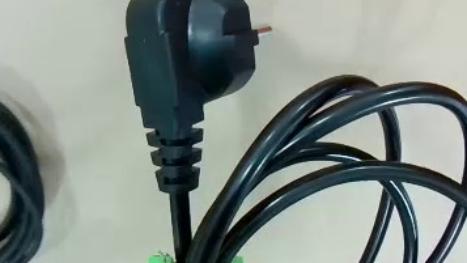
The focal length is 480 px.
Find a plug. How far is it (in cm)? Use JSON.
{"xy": [192, 38], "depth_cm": 12.2}
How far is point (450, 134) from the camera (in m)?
0.30
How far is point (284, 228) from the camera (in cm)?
30.1
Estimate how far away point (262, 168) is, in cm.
13.1
